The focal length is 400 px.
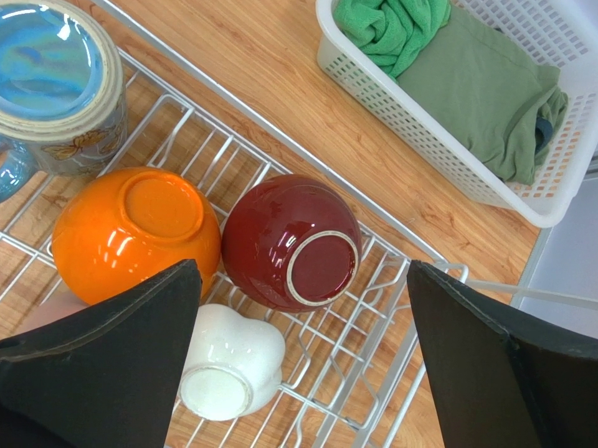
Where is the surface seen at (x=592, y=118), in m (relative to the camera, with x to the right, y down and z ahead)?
(0.351, -0.126, 0.468)

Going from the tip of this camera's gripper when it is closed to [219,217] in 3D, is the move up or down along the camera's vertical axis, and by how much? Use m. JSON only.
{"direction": "up", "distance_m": 0.023}

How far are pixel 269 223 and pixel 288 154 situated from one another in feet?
0.53

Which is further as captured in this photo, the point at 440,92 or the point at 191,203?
the point at 440,92

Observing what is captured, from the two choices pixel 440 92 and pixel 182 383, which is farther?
pixel 440 92

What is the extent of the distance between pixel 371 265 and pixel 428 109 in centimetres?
18.9

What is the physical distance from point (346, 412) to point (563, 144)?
1.336 ft

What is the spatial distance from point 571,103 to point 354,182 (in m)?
0.31

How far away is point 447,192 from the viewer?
50.9 centimetres

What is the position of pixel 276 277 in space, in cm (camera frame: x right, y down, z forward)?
(-1.5, 3.8, 28.7)

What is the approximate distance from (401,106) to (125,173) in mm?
243

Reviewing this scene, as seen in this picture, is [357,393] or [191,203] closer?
[191,203]

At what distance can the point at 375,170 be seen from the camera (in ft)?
1.55

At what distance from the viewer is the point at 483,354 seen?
8.6cm

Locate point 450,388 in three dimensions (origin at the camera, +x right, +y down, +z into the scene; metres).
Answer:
(0.041, 0.044, 0.107)

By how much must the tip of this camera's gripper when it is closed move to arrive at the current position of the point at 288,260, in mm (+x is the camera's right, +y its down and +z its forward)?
(-10, 9, 129)

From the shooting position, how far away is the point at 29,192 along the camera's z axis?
346 mm

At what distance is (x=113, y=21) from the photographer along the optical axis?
0.38m

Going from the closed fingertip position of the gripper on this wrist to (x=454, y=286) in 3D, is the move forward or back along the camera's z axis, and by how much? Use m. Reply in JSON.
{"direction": "back", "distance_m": 0.039}

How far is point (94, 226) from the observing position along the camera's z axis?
25.2 centimetres

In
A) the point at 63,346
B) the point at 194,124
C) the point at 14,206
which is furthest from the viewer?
the point at 194,124

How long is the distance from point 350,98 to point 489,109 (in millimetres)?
176

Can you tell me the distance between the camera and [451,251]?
50.5cm

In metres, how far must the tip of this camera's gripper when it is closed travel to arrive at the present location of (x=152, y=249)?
0.14

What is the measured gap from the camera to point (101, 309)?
0.10 meters

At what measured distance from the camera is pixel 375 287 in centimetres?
37.4

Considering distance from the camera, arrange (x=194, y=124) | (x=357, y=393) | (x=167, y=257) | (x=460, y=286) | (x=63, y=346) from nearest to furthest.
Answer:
(x=63, y=346) → (x=460, y=286) → (x=167, y=257) → (x=194, y=124) → (x=357, y=393)
